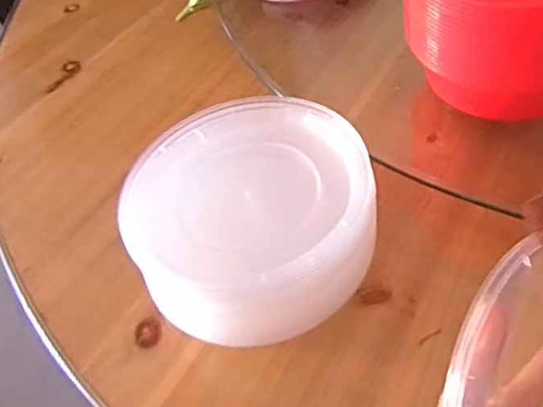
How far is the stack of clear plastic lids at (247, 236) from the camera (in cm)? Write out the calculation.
Opposite edges: (117, 221), (376, 221)
True size ≈ 19.2 cm
Size in pixels = 376 - 117 = 259 px
Focal length ≈ 640 px
Depth = focal length × true size / size in pixels = 640 × 19.2 / 259 = 47.4 cm
